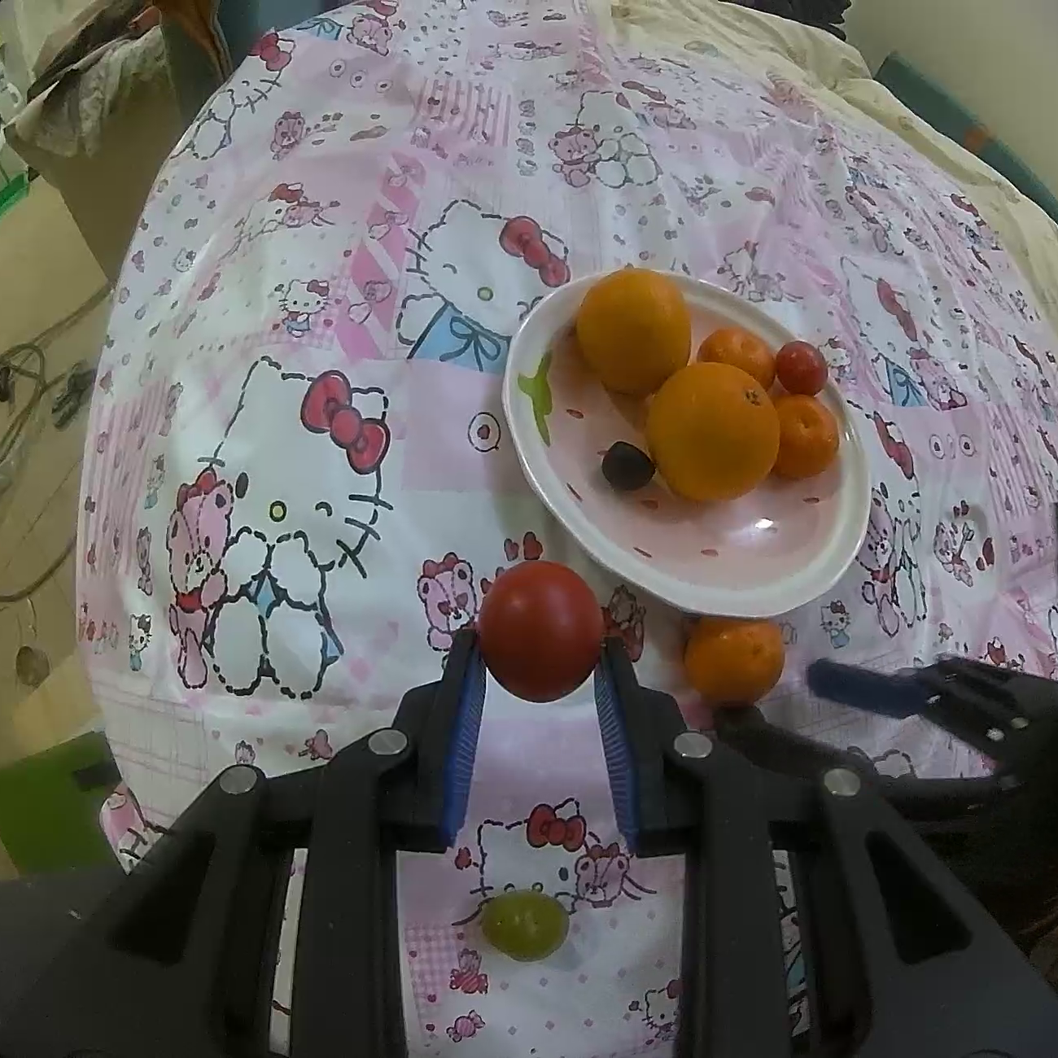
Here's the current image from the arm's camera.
Checking the dark grape located at (627,466) against the pink Hello Kitty cloth located at (291,456), the farther from the camera turns out to be the dark grape.
The breadth of the red tomato located at (539,629) is about 29 millimetres.
Measured from the camera, the farther of the small tomato located at (802,367) and the red tomato located at (539,629) is the small tomato.
The pink plate located at (747,562) lies at roughly 220 millimetres from the camera.
